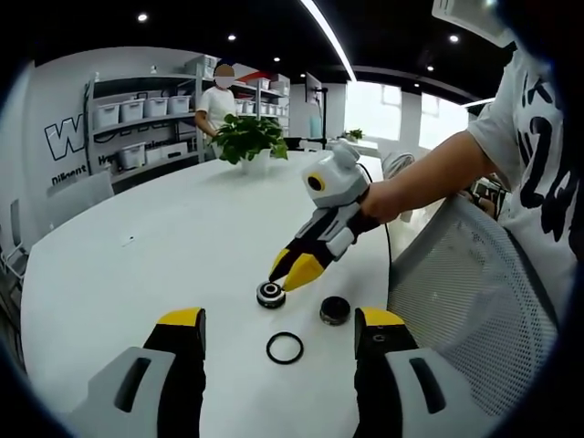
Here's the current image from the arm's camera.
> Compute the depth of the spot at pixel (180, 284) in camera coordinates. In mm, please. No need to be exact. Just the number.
288
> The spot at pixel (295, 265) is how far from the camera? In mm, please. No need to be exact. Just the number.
212
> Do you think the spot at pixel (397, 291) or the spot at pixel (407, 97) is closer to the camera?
spot at pixel (397, 291)
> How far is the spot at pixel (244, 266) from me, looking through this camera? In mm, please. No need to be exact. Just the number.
341
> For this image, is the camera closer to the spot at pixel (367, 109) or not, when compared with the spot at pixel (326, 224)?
No.
